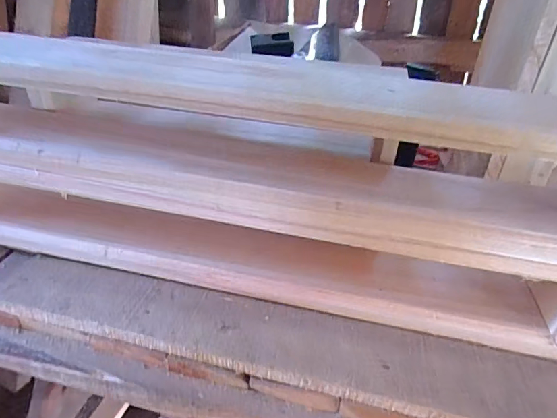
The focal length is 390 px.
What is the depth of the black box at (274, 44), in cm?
76.4
